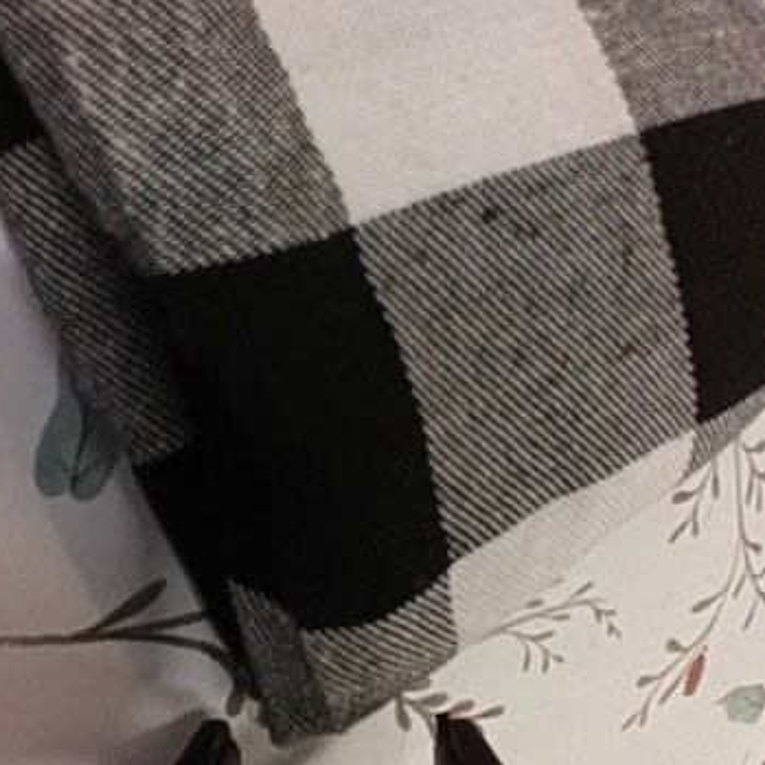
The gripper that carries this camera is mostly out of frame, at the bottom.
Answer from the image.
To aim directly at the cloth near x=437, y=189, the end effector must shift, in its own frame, up.
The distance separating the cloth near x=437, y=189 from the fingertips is 7.4 cm.
